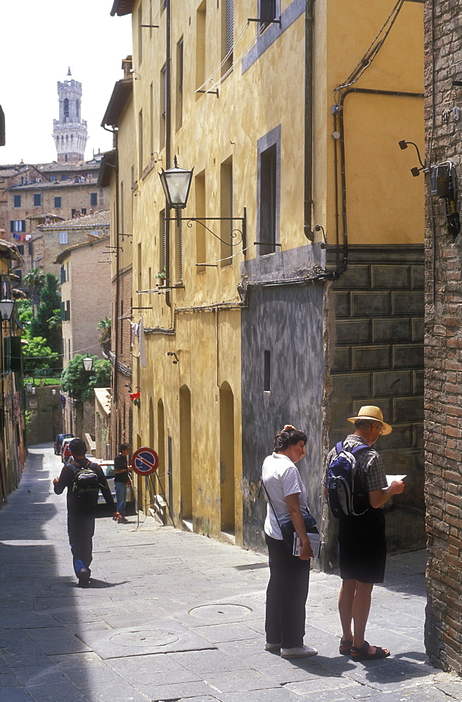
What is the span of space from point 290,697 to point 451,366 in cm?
231

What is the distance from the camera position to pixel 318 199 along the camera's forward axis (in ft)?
32.0

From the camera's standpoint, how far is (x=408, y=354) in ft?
32.9

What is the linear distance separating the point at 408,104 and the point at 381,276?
1.96m

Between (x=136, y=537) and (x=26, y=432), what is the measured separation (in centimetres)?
4645

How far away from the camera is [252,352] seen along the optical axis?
12469mm

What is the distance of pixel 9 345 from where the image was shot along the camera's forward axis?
34500 mm

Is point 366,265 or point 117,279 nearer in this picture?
point 366,265

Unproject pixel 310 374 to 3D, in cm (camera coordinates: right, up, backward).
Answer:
(90, -27, -1004)

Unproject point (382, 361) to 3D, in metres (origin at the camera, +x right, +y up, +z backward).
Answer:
(1.69, -0.11, -9.87)

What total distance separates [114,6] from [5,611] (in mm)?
21683

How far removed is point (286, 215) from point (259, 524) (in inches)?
167

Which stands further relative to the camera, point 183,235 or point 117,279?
point 117,279

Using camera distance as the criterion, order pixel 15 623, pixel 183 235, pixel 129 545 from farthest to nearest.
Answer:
pixel 183 235
pixel 129 545
pixel 15 623

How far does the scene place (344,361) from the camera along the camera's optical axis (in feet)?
31.6

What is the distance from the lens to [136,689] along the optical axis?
563 centimetres

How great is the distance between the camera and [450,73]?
578 centimetres

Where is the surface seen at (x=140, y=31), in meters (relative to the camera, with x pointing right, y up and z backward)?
(-2.50, 8.88, -24.48)

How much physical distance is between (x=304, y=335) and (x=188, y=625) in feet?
13.0

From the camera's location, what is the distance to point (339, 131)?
9.53 meters

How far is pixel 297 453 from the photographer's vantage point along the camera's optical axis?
6.33m

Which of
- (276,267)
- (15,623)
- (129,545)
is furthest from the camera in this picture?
(129,545)

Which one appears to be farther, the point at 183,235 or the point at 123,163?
the point at 123,163
